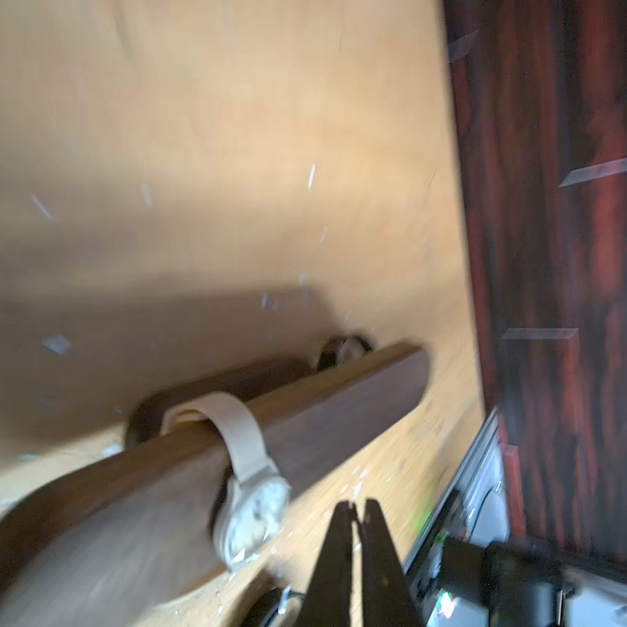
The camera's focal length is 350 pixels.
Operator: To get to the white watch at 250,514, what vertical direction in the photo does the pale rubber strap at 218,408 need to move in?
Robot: down
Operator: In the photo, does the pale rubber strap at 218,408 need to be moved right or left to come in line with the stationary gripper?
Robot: right
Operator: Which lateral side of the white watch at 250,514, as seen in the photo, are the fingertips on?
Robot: right
